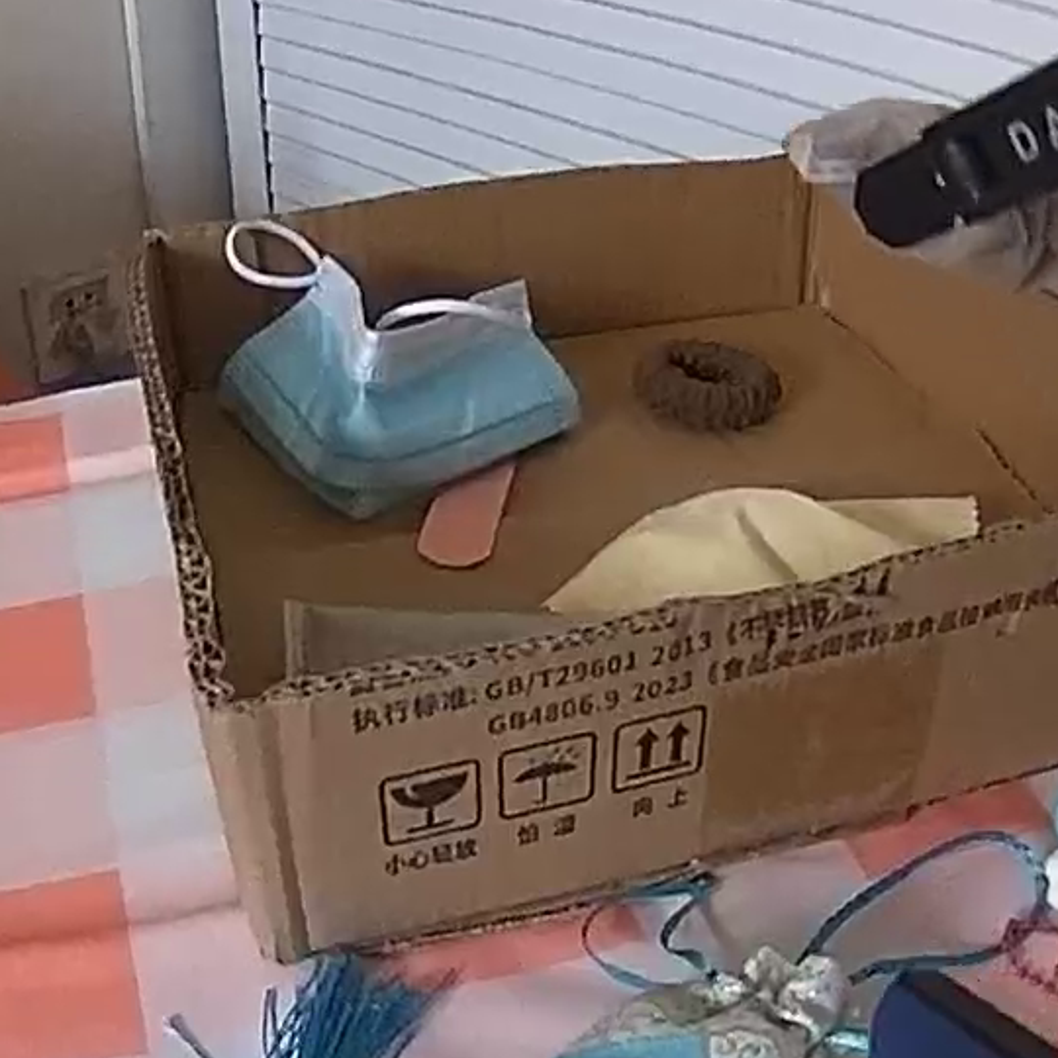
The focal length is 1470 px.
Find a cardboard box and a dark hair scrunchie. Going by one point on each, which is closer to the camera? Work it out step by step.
Cardboard box: pixel (725, 733), depth ≈ 29.6 cm
Dark hair scrunchie: pixel (710, 384), depth ≈ 44.5 cm
Compare the depths: 29.6 < 44.5
Closer: cardboard box
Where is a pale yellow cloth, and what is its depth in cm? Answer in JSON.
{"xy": [757, 543], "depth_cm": 36.7}
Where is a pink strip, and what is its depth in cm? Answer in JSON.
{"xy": [467, 522], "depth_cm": 40.6}
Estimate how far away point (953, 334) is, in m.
0.437
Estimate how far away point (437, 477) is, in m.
0.415
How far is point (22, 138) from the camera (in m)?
1.006
